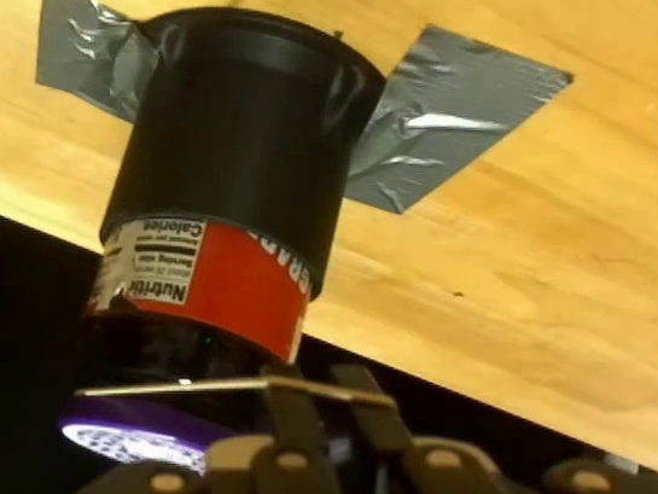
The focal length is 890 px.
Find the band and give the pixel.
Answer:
(167, 388)

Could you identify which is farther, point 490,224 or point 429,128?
point 490,224

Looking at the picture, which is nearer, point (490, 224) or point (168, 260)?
point (168, 260)

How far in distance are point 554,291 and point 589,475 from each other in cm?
33.2

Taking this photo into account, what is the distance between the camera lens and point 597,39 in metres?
0.273

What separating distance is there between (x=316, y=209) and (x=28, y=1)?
0.406ft

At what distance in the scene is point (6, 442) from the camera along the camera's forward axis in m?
0.626

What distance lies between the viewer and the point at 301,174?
0.297m

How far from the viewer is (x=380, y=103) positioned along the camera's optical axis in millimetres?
320

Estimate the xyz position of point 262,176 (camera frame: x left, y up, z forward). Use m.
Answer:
(0.022, 0.022, 0.288)

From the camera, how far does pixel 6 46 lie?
1.081 ft

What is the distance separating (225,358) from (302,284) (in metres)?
0.041

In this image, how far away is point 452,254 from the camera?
0.434 m

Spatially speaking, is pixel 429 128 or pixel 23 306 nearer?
pixel 429 128

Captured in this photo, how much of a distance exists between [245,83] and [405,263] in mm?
190

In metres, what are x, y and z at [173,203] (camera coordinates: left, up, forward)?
(0.050, 0.014, 0.280)

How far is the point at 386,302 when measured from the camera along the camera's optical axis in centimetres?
51.4

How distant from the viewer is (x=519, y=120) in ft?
1.043
